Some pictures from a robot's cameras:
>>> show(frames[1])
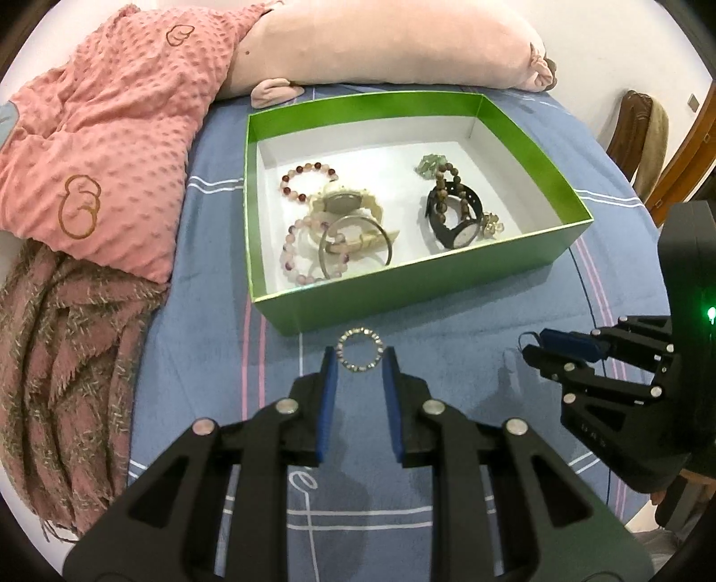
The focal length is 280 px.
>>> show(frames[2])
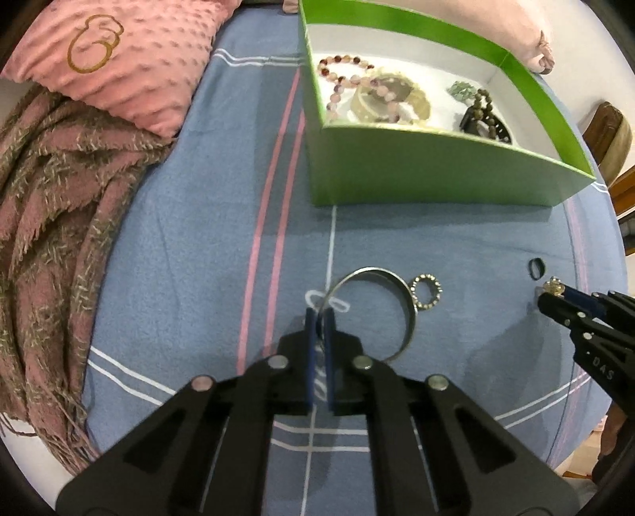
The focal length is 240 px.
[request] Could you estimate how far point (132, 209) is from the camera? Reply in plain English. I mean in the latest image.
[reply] About 14.5 cm.
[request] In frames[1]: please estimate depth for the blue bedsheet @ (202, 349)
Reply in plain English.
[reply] Approximately 19.7 cm.
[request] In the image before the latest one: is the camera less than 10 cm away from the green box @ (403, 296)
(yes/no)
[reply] No
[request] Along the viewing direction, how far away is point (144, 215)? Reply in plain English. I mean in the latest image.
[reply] Approximately 14.4 cm.
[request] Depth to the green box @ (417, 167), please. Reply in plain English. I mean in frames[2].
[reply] Around 11.3 cm.
